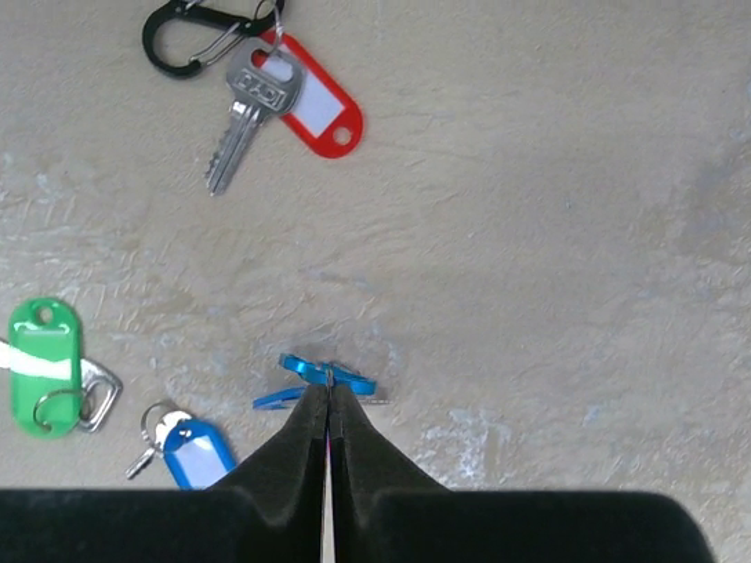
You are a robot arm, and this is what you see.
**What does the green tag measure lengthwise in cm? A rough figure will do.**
5

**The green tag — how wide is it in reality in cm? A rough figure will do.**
2

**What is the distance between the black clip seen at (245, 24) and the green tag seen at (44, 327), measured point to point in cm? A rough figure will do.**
12

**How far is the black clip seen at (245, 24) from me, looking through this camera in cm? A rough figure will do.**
18

